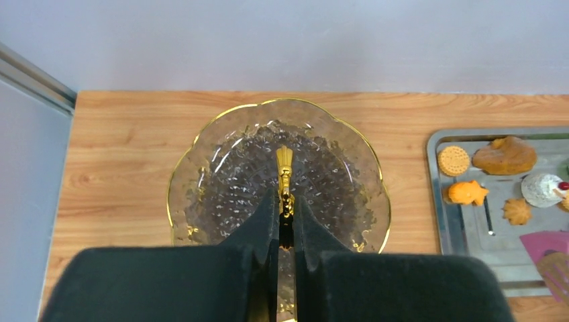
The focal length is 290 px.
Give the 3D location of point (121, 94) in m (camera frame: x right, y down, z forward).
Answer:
(-0.283, -0.116, 0.482)

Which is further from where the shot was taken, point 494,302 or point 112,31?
point 112,31

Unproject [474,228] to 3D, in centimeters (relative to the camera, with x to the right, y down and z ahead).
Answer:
(28.9, 10.1, 44.9)

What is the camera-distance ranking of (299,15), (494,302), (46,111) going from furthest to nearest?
(46,111) → (299,15) → (494,302)

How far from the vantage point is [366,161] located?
0.540ft

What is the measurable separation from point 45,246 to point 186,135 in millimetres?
281

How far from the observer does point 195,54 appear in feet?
1.268

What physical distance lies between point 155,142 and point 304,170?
15.03 inches

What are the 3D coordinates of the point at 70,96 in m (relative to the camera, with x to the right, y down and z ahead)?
(-0.368, -0.113, 0.481)

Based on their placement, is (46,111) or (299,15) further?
(46,111)

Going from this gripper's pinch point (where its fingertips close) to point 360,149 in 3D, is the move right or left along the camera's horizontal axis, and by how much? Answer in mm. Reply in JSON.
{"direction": "right", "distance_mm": 41}

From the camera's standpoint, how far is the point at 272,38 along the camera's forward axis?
14.01 inches

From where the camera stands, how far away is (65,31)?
34.0 cm

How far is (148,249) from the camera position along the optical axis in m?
0.034

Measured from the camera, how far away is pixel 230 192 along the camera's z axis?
0.157m

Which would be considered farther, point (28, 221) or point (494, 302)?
point (28, 221)

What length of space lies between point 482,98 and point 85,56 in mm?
624

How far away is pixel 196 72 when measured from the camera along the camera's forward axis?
43.0 cm

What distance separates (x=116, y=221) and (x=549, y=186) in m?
0.661

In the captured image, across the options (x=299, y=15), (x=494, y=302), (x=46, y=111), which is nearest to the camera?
(x=494, y=302)

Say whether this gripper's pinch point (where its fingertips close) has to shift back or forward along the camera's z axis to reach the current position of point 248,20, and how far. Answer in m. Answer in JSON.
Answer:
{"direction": "forward", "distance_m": 0.175}

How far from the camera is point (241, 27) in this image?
0.337 metres

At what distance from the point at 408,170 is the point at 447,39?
19.9 centimetres

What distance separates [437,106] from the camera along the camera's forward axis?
49.4 cm

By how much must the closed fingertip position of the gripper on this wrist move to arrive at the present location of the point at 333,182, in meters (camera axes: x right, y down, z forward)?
(0.025, -0.008, 0.012)

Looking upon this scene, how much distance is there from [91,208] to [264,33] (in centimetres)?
36.6

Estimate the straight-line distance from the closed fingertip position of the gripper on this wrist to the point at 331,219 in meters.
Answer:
0.026
